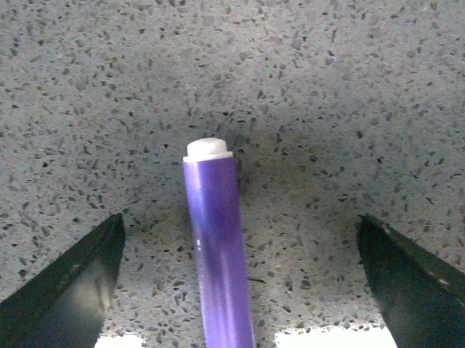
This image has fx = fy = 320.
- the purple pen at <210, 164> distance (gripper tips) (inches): 1.0
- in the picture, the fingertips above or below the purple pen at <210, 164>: below
